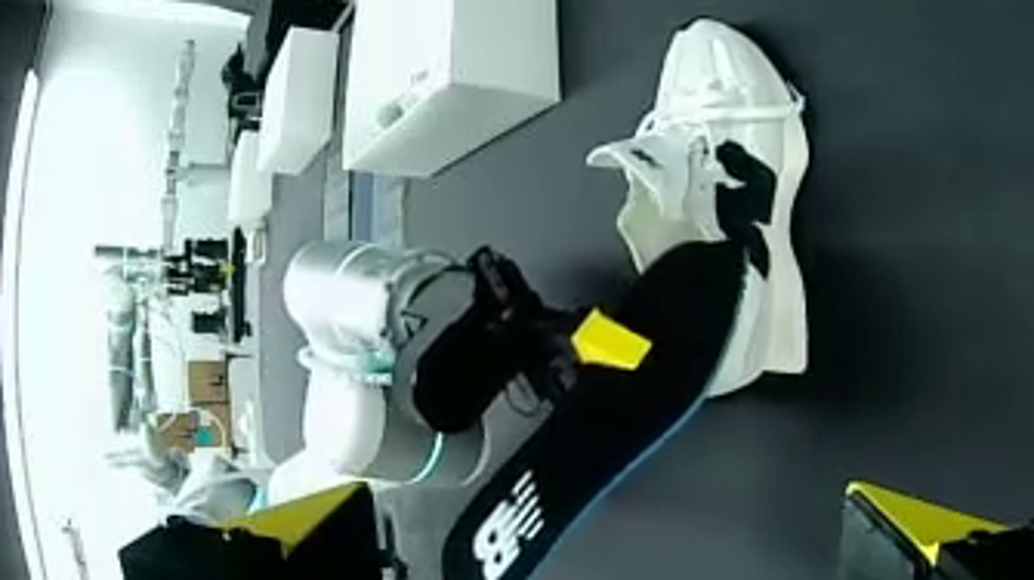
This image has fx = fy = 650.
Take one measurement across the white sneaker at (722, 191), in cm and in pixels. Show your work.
Real size ≈ 25.7 cm
Edges: (664, 63), (803, 369)
Size in pixels = √((803 - 664)² + (369 - 63)²) = 336 px
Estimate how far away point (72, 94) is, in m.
3.40
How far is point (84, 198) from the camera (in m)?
3.46
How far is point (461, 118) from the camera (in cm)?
74.1
